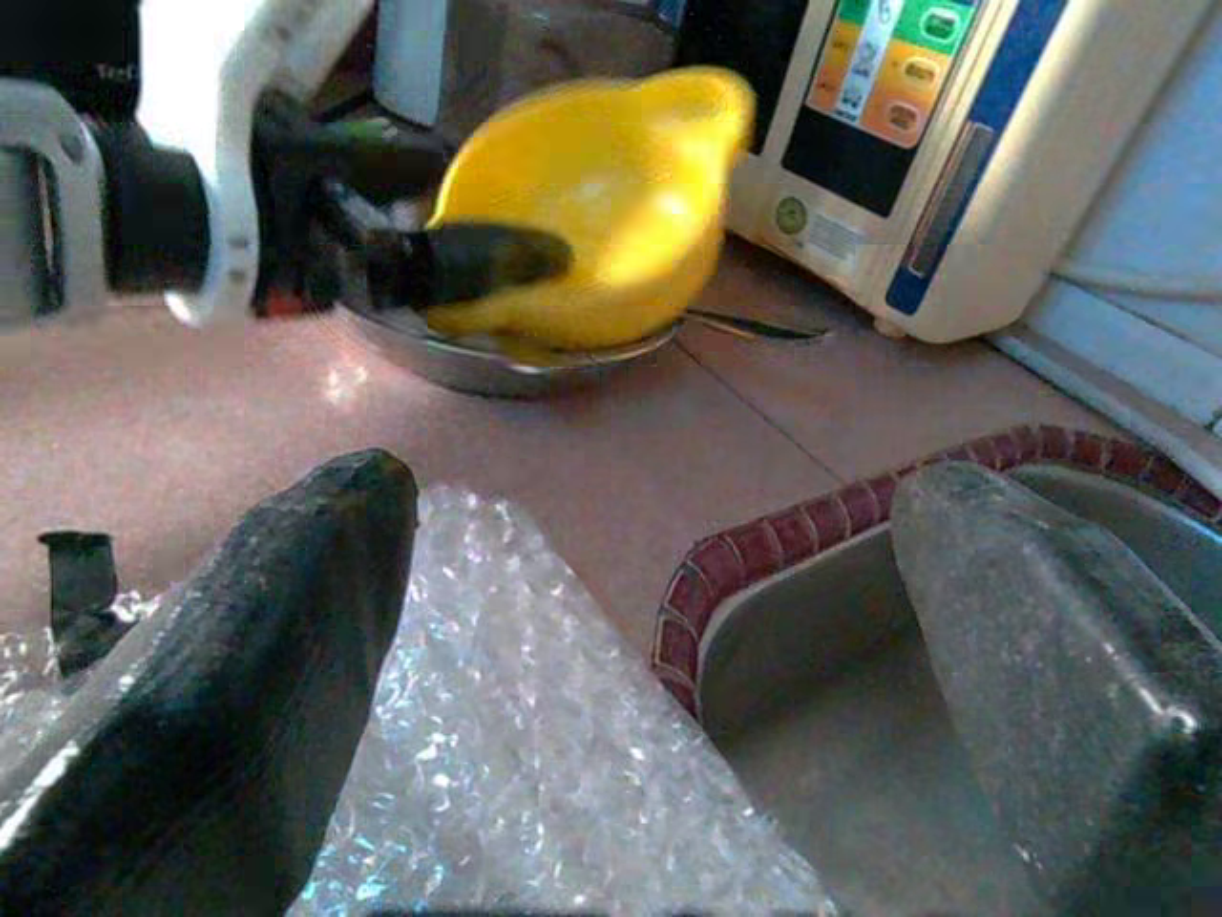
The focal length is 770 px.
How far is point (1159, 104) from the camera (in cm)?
40.1
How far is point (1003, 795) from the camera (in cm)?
7.4
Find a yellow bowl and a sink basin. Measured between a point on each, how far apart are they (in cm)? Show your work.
Yellow bowl: at (617, 167), depth ≈ 32.3 cm
Sink basin: at (816, 696), depth ≈ 37.5 cm
Offset in the image plane ≈ 25.9 cm
Depth offset = 37.5 - 32.3 = 5.2 cm
Straight-line distance = √(offset in the image plane² + depth offset²) = √(25.9² + 5.2²) = 26.4 cm
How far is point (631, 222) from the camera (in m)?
0.311
